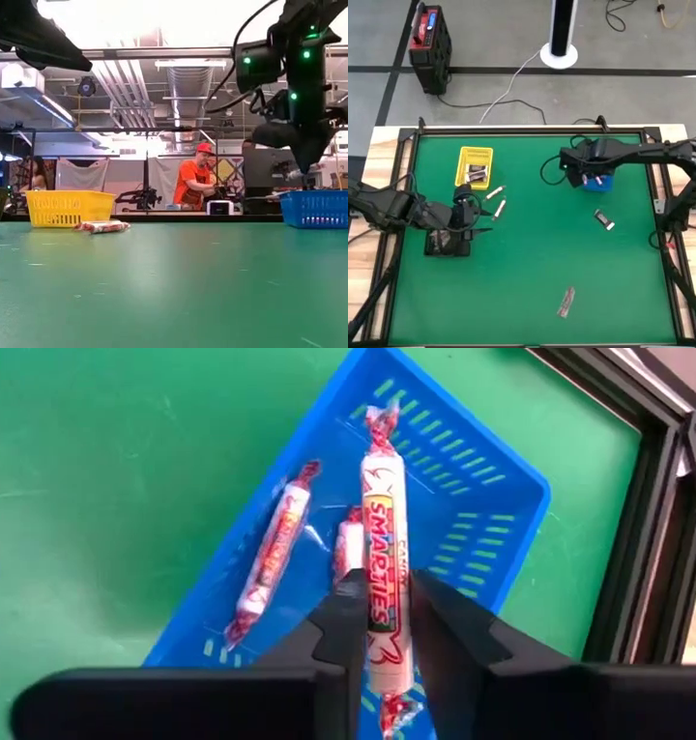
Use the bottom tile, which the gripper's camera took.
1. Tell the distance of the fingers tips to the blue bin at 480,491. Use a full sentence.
From the end effector fingertips to the blue bin at 480,491 it is 119 millimeters.
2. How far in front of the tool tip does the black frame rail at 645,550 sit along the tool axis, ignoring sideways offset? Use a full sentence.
The remaining forward travel before the fingers are even with the black frame rail at 645,550 is 173 millimeters.
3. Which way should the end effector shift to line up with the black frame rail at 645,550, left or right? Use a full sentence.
The black frame rail at 645,550 lies to the gripper's right.
